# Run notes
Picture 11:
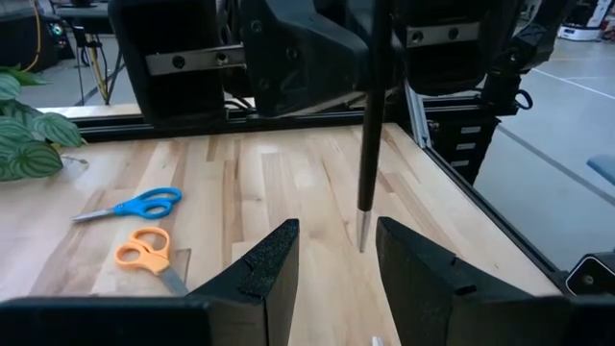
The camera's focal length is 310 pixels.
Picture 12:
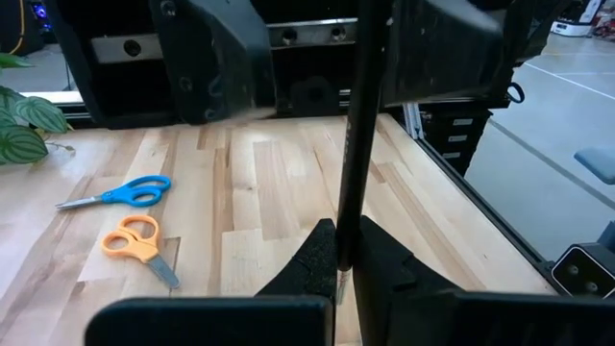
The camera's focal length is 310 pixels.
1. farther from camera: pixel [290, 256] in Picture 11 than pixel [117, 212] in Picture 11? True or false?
False.
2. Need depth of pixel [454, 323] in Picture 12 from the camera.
38 millimeters.
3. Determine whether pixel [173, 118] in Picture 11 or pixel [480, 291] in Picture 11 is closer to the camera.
Pixel [480, 291] in Picture 11.
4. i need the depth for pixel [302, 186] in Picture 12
417 millimeters.
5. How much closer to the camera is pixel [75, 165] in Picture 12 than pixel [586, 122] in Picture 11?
2204 millimeters.
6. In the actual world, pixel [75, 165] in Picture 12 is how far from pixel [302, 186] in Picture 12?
322 millimeters.
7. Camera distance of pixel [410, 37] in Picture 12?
93 millimeters.
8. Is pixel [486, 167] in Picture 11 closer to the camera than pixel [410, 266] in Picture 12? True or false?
False.
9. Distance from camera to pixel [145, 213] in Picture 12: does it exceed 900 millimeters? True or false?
False.
